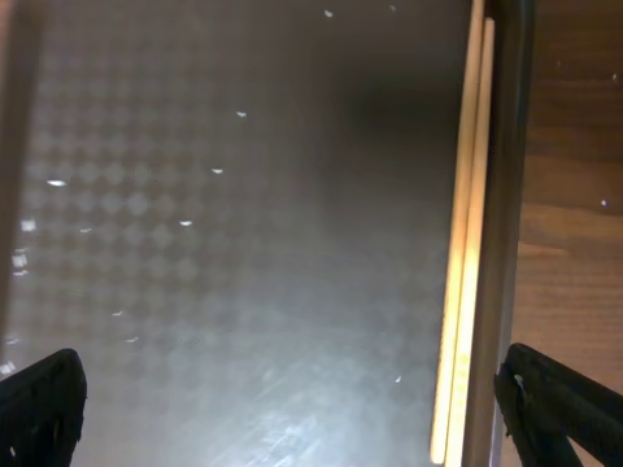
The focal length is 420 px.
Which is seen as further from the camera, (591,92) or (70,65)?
(70,65)

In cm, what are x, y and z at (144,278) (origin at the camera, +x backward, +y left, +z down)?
(-24.1, 9.8, 2.6)

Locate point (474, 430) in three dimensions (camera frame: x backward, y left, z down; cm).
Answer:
(-21.3, -8.0, 9.7)

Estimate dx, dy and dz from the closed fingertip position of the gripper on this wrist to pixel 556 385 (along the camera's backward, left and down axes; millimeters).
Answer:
(16, -51, -7)

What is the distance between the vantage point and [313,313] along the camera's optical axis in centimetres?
22.8

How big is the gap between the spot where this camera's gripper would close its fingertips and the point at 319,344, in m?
0.135

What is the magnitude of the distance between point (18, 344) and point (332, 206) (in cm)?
21.3

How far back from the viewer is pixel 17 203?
0.833 ft

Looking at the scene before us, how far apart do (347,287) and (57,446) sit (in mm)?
161

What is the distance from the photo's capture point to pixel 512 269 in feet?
0.715

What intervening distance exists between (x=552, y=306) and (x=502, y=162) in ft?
0.248

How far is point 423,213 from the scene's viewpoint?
223 millimetres

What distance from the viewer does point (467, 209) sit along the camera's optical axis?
8.59 inches

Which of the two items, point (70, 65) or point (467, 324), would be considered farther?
point (70, 65)

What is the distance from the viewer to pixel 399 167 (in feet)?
0.739

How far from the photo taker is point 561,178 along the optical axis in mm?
217

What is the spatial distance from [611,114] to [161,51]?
24.6cm

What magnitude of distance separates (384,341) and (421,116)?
120mm

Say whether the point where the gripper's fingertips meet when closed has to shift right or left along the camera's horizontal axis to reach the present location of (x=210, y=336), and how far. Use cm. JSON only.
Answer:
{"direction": "left", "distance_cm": 5.0}

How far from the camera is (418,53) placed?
226 millimetres

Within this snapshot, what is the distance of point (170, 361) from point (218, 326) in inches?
1.41

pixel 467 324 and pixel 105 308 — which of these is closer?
pixel 467 324

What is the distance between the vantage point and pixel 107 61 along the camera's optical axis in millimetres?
251

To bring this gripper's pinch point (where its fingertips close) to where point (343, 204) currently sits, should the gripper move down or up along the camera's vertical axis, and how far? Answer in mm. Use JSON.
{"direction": "up", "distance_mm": 50}

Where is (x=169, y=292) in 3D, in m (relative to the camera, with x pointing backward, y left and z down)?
(-0.239, 0.082, 0.034)
